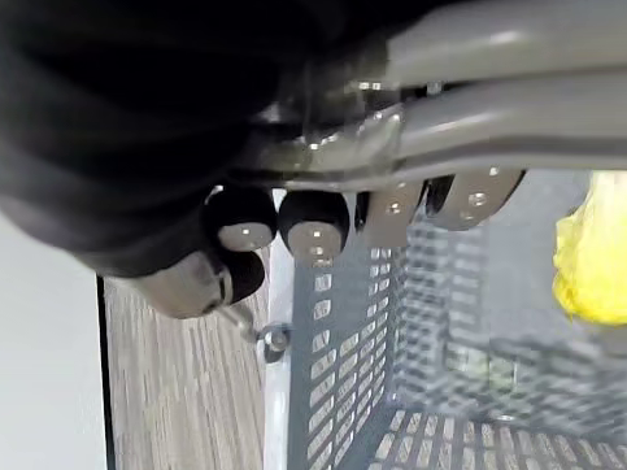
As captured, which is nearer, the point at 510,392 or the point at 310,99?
the point at 310,99

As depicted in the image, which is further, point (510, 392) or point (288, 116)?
point (510, 392)

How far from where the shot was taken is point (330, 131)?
71 millimetres

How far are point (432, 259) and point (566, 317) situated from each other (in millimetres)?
104

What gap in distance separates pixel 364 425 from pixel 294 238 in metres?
0.227

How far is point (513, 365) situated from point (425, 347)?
68 mm

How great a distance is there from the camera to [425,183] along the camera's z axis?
83mm

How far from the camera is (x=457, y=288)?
0.319 m

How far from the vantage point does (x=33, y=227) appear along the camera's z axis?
0.203ft

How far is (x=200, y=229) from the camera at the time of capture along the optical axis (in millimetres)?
82

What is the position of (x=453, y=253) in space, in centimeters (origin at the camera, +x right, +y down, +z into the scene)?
(11.4, 1.6, 31.9)

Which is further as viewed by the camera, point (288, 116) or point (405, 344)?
point (405, 344)

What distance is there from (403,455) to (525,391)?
0.369ft

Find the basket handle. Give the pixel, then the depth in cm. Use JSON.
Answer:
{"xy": [557, 117], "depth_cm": 5.5}

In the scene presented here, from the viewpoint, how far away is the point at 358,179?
0.073 m

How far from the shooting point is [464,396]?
12.56 inches

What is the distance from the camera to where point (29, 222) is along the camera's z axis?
6.1cm

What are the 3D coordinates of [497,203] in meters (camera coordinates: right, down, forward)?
(0.038, -0.006, 0.081)
